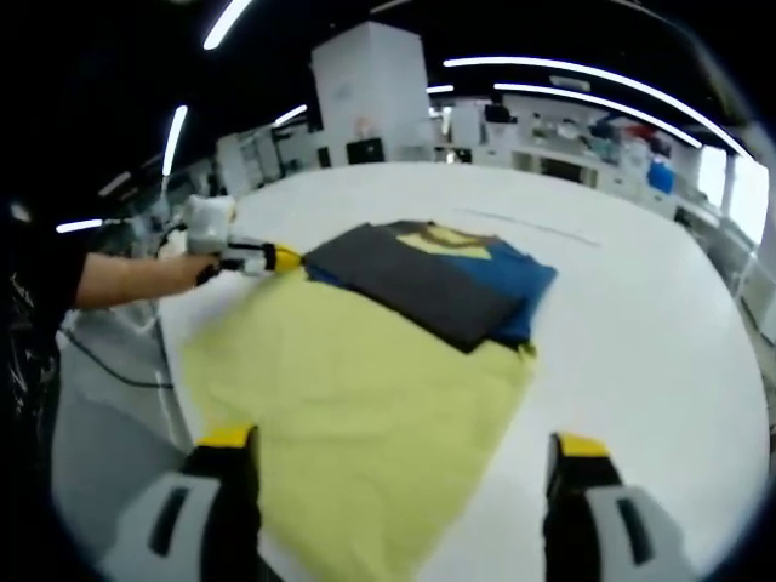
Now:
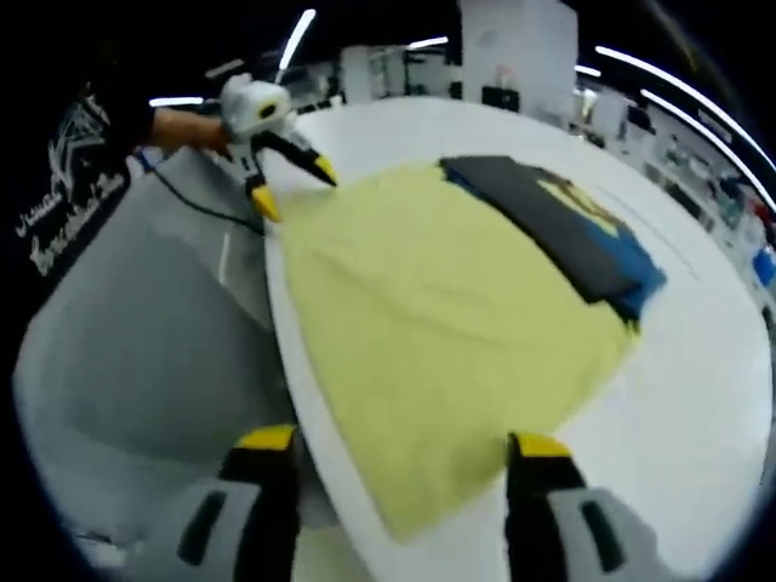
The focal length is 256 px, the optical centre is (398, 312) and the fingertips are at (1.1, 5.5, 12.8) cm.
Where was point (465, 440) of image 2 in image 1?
[388, 530]
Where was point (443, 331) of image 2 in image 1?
[333, 444]
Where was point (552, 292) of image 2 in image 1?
[428, 358]
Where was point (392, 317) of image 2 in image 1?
[288, 445]
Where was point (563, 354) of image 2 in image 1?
[451, 419]
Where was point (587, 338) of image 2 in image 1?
[474, 390]
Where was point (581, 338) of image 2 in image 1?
[467, 394]
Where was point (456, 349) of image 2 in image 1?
[349, 457]
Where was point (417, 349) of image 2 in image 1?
[318, 468]
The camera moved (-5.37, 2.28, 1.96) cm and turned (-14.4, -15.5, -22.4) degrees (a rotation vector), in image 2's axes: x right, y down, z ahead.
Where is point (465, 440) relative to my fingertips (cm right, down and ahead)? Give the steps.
Same point in image 1: (388, 530)
Lens distortion: too large to triangulate
Depth ≈ 12.4 cm
Right of the camera ≈ 3.7 cm
Down from the camera ≈ 7.0 cm
From the fingertips = (right, down, depth) - fingertips = (3.7, 7.0, 12.4) - (1.1, 5.5, 12.8) = (2.6, 1.5, -0.4) cm
Between the fingers? maybe
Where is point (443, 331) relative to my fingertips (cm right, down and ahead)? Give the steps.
Same point in image 1: (333, 444)
Lens distortion: too large to triangulate
Depth ≈ 16.7 cm
Right of the camera = (x - centre x) × depth / focal length = (443 - 398) × 16.7 / 256 = 2.9 cm
Down from the camera = (y - centre y) × depth / focal length = (331 - 312) × 16.7 / 256 = 1.2 cm
From the fingertips = (right, down, depth) - fingertips = (2.9, 1.2, 16.7) - (1.1, 5.5, 12.8) = (1.8, -4.3, 3.9) cm
Between the fingers? no
